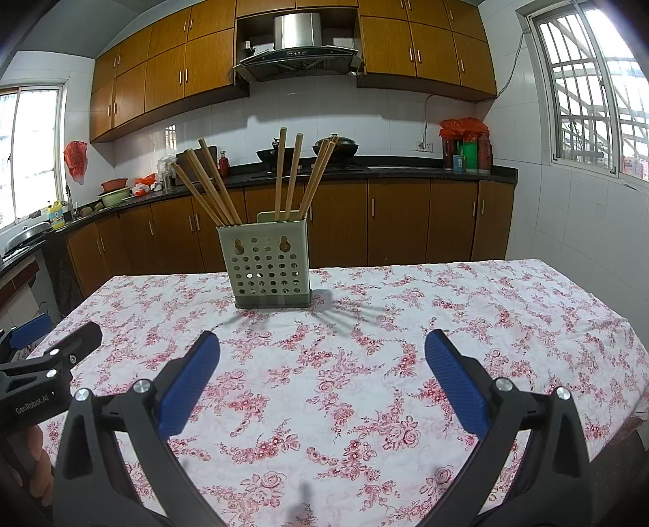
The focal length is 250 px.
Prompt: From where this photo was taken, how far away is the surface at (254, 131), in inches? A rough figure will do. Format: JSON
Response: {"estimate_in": 71}

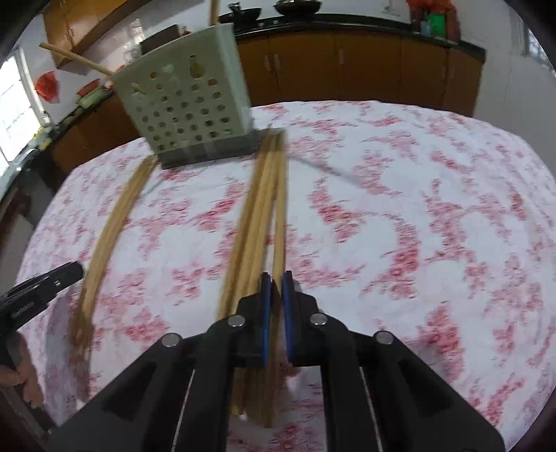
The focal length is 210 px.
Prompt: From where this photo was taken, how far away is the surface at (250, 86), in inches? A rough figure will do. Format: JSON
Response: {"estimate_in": 45}

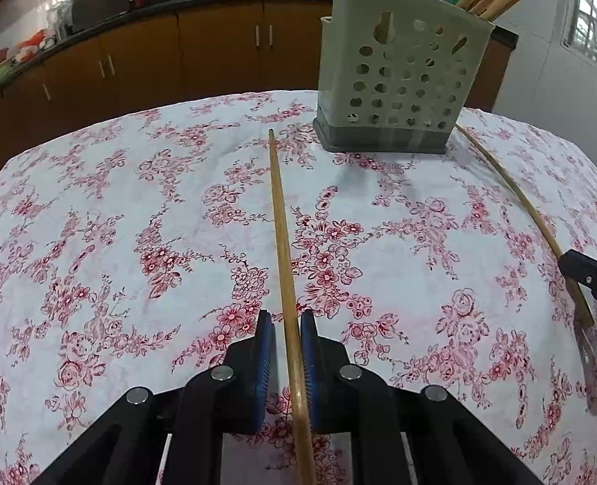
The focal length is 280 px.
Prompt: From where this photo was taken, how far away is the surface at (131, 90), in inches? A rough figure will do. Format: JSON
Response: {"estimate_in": 41}

